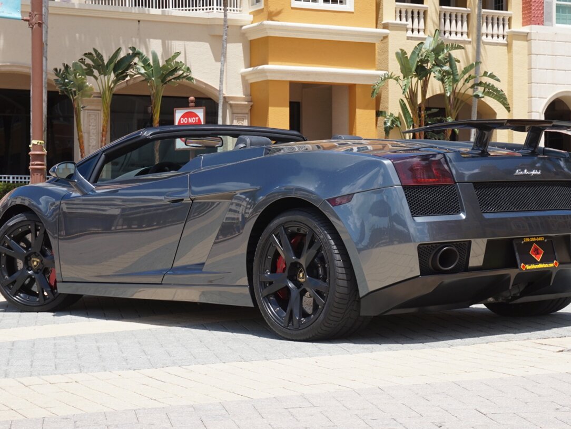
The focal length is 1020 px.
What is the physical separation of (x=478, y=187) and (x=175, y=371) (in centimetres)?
207

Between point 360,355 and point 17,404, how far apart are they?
77.8 inches

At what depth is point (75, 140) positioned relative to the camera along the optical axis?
1105 inches

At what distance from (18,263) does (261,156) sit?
105 inches

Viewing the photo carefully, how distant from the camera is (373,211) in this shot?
5.81 metres

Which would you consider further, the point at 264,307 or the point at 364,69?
the point at 364,69

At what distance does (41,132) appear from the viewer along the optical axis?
40.7ft

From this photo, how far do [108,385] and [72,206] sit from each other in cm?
279

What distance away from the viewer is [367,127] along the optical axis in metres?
29.9

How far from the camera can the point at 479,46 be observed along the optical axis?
3116 centimetres

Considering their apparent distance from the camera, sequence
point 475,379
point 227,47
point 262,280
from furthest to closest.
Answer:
point 227,47, point 262,280, point 475,379

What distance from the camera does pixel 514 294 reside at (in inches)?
252

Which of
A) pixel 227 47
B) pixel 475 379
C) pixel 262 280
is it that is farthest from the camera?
pixel 227 47

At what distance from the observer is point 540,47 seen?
32.3 meters

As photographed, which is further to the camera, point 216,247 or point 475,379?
point 216,247

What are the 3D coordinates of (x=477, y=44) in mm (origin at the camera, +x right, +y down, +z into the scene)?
(5886, -5216, 31109)

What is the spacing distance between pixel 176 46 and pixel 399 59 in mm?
6451

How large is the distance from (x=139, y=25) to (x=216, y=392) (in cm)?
2430

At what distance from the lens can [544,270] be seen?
627 centimetres

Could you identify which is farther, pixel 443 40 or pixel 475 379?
pixel 443 40

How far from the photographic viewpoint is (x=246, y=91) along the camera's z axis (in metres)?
29.3

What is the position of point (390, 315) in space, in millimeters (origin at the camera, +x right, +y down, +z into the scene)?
(766, 740, 7440)

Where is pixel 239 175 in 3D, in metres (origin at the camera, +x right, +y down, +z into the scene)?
(-0.30, -0.25, 6.54)
